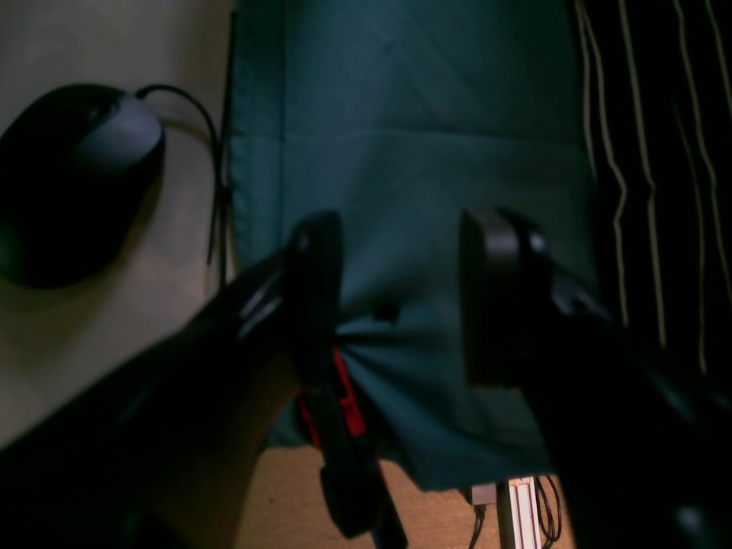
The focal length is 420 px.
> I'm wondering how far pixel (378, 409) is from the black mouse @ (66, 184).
Around 0.19 m
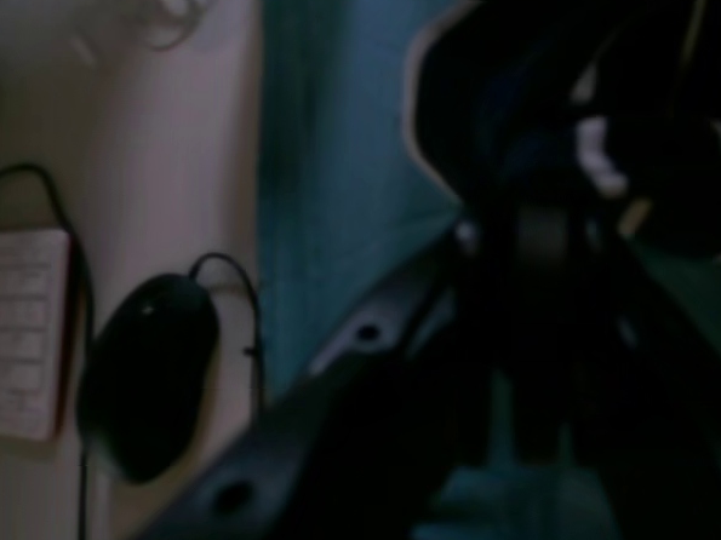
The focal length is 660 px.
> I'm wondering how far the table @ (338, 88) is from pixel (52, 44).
Around 0.30 m
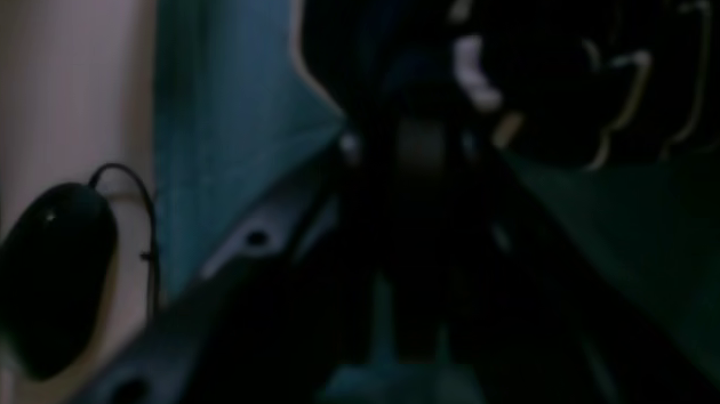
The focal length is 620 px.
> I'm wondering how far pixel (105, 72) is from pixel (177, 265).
Around 0.14 m
